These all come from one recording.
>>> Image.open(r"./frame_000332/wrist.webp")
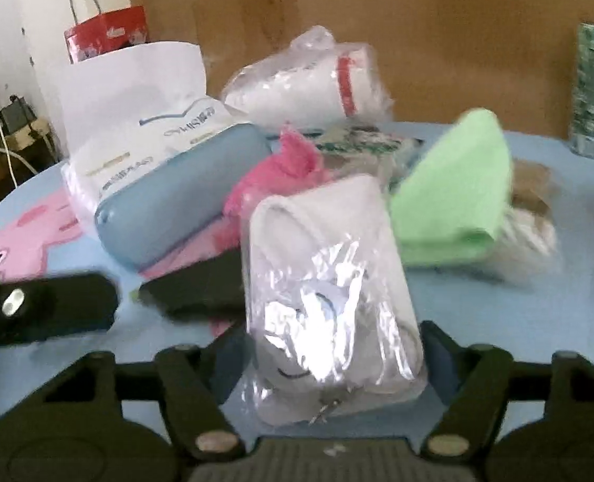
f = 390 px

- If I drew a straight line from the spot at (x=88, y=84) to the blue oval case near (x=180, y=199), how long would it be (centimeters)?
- ~10.8cm
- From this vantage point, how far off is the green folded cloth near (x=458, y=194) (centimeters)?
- The depth is 16.4cm.
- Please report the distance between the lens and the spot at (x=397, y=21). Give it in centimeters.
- It's about 36.2cm away.
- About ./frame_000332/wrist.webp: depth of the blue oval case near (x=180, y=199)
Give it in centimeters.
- Its depth is about 24.4cm.
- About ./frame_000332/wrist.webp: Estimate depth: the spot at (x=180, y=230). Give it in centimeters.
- It's roughly 24.6cm from the lens.
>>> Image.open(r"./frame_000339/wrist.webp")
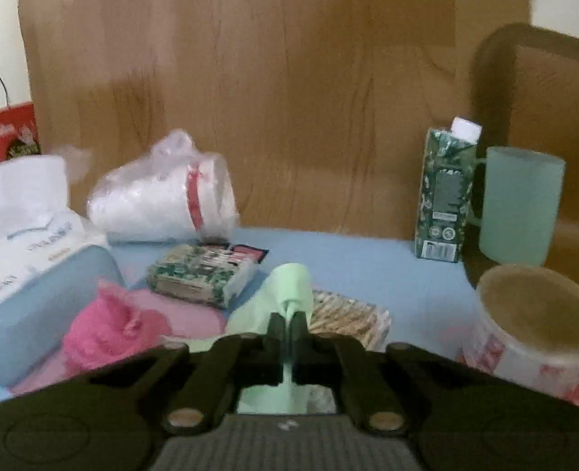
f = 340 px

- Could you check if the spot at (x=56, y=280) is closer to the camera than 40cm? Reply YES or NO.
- YES
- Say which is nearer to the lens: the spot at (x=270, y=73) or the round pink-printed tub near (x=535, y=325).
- The nearer one is the round pink-printed tub near (x=535, y=325).
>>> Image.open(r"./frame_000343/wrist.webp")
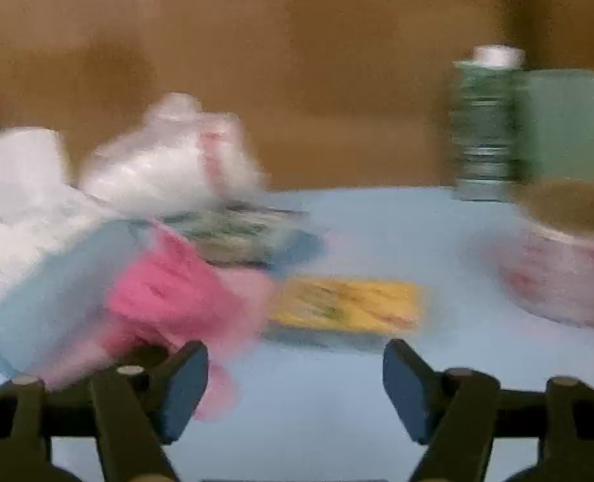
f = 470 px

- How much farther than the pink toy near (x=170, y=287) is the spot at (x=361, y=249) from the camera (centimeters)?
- Approximately 8.3cm.
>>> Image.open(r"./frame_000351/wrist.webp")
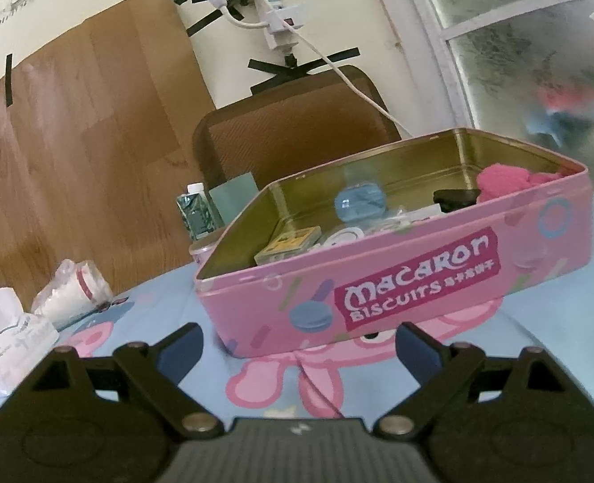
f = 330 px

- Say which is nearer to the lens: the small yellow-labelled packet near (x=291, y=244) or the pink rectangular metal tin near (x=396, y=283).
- That's the pink rectangular metal tin.
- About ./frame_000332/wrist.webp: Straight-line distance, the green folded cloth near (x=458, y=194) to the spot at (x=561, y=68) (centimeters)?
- Around 27.2cm, point to point.
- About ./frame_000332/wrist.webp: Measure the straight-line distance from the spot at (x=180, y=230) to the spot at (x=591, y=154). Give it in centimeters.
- About 33.3cm.
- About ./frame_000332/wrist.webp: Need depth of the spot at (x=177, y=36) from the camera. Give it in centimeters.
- That's 52.4cm.
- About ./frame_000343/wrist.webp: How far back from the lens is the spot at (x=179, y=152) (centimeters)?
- Around 39.9cm.
